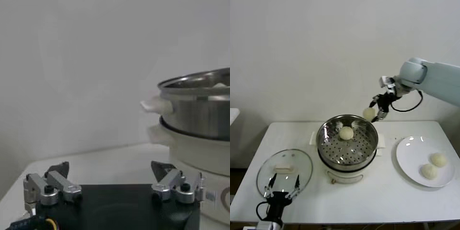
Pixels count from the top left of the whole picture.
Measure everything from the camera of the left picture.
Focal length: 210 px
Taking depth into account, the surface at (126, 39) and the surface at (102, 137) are thirty-three centimetres apart.
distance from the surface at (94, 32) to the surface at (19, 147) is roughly forty-six centimetres
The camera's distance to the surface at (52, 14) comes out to sixty-one centimetres.
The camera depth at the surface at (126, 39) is sixty-four centimetres.
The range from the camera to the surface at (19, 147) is seventy centimetres.
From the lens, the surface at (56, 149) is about seventy-one centimetres away.
